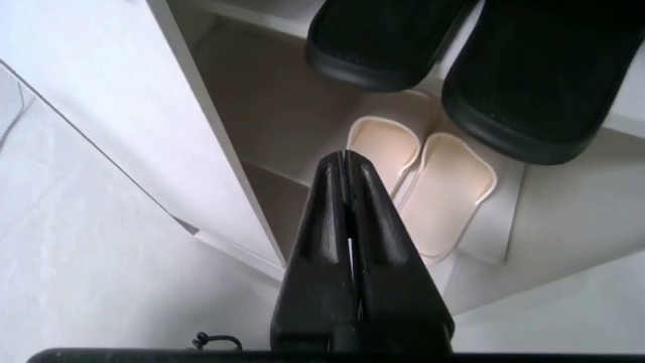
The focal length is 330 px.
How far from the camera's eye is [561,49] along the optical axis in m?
0.20

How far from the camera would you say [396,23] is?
0.22 m

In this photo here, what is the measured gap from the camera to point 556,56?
19.4cm

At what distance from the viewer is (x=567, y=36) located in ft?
0.65

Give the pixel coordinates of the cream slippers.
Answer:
(423, 182)

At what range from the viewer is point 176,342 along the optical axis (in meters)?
0.66

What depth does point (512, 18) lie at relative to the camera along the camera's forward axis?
20.7 cm

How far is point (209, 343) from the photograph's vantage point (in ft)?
2.15

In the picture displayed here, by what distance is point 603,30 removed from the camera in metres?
0.20
